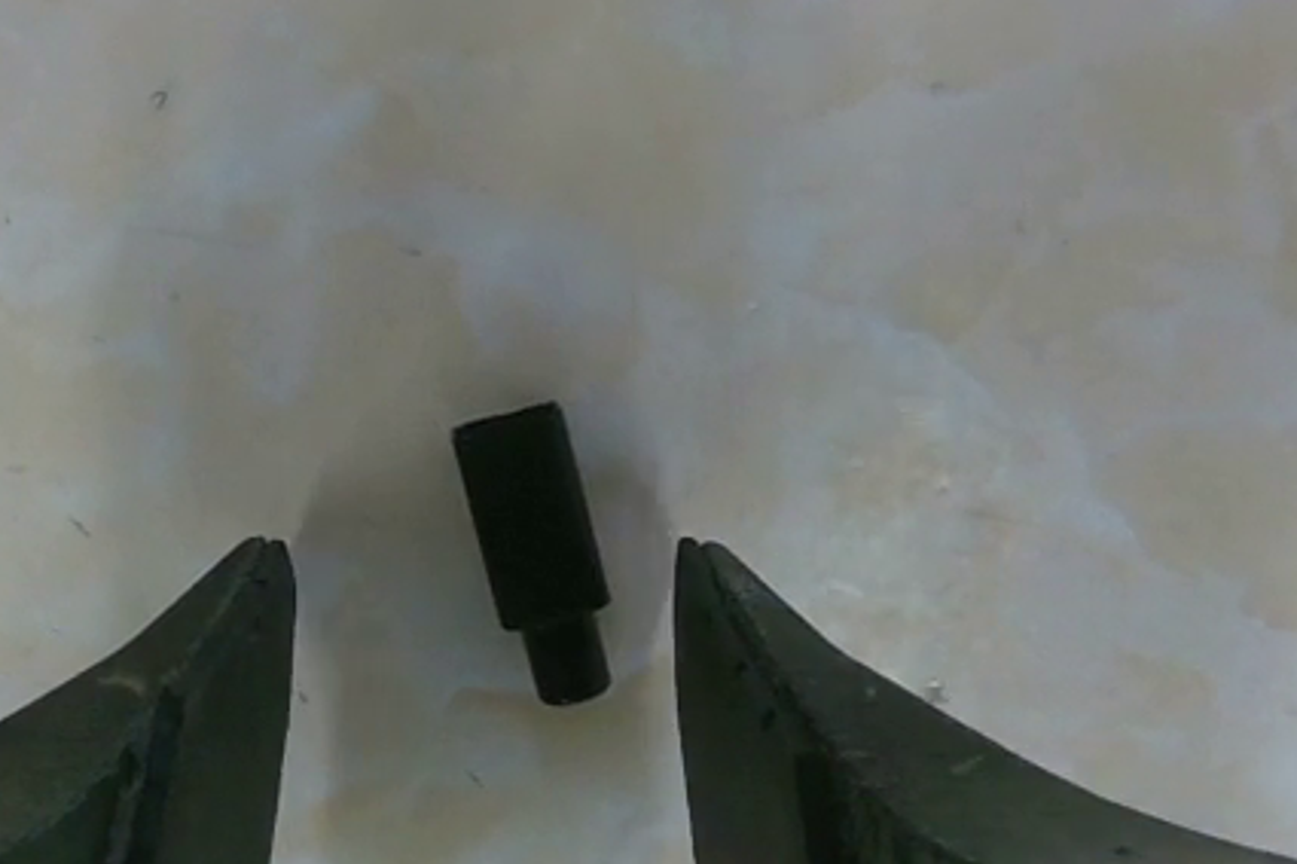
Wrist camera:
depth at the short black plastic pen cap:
15 centimetres
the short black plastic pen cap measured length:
4 centimetres
